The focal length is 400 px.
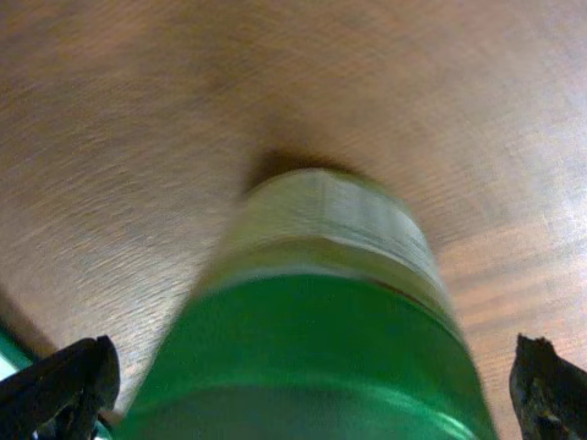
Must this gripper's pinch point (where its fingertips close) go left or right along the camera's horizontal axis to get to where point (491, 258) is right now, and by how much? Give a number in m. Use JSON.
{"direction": "right", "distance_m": 0.064}

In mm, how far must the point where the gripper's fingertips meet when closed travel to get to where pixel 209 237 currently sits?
62

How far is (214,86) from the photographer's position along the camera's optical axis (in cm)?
11.8

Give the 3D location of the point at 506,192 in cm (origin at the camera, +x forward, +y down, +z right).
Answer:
(12.1, -0.9, 6.6)

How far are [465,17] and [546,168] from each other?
0.051 metres

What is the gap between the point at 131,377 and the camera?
174mm

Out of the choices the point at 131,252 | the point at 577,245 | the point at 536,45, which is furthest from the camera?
the point at 131,252

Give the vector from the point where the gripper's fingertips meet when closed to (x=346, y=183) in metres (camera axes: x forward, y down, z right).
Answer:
(0.024, -0.045, 0.014)

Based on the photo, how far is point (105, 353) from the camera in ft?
0.318

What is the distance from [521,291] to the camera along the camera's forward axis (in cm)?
13.5

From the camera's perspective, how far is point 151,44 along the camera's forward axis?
0.116 meters

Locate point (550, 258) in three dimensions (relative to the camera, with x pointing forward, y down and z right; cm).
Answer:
(12.9, 1.3, 8.5)

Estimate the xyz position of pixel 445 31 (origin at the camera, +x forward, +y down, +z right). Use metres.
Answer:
(0.105, -0.051, 0.041)

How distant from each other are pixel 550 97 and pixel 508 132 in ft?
0.046

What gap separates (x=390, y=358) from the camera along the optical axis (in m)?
0.065

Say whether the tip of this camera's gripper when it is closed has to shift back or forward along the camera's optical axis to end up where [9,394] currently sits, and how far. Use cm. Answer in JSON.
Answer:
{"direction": "back", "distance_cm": 2.8}

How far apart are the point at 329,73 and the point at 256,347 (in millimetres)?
81

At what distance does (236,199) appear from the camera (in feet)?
0.436

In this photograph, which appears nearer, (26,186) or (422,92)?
(422,92)

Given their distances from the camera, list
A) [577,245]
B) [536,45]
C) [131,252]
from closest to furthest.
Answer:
[536,45] < [577,245] < [131,252]

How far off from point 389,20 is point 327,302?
7.9 cm

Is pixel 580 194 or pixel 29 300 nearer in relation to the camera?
pixel 580 194

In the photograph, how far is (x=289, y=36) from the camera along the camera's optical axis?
0.362ft

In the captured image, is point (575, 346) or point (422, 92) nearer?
point (422, 92)

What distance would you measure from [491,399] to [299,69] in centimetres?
14.6

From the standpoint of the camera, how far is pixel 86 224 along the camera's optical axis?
14.4 cm
